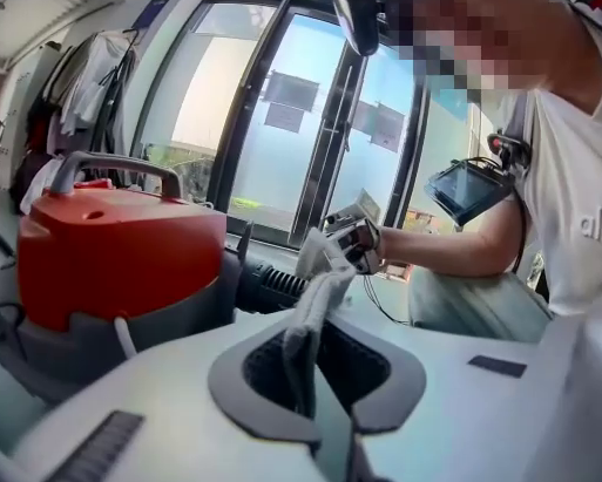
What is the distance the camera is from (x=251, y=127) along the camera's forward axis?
4.248 feet

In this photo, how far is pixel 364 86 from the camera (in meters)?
1.231

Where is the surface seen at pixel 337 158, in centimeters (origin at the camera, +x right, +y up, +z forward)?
(30.8, 70.1, 138.8)

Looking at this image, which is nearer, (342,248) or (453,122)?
(342,248)

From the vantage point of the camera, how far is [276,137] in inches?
52.42

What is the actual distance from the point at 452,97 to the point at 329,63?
1.572 metres

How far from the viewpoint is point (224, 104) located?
1234 mm

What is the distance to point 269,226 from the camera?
152.3cm

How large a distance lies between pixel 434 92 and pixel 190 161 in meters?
2.689

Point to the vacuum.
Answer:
(113, 252)

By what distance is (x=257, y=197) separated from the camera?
1455 millimetres

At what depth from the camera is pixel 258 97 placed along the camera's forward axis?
1.225 metres

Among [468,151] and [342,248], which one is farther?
[468,151]

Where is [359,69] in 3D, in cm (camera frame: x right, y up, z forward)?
(53.6, 160.0, 116.6)

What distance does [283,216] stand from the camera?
1.507 m

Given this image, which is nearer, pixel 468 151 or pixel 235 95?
pixel 235 95

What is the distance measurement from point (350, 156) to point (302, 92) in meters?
0.720

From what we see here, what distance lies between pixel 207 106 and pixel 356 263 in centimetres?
180.7
